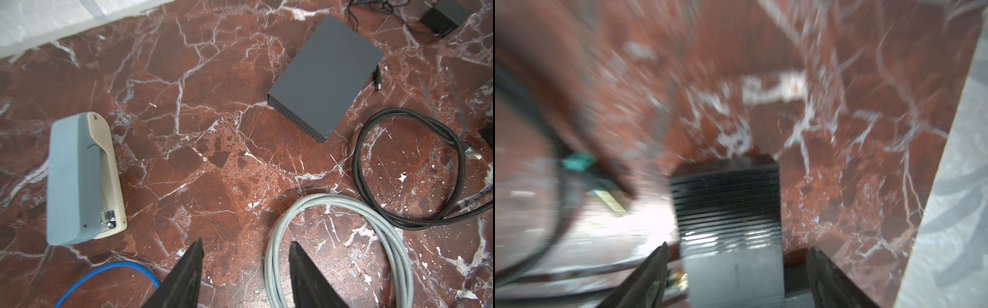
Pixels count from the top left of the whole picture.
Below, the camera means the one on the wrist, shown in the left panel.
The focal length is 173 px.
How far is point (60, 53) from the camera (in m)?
0.274
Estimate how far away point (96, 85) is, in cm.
26.7
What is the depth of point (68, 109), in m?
0.259
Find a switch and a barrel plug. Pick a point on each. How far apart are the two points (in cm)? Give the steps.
Switch: at (325, 77), depth: about 25.0 cm
Barrel plug: at (378, 80), depth: about 27.4 cm
Gap across the image: about 9.4 cm
Depth gap = 27.4 - 25.0 = 2.4 cm
Straight-line distance = sqrt(gap across the image^2 + depth gap^2) = sqrt(9.4^2 + 2.4^2) = 9.7 cm
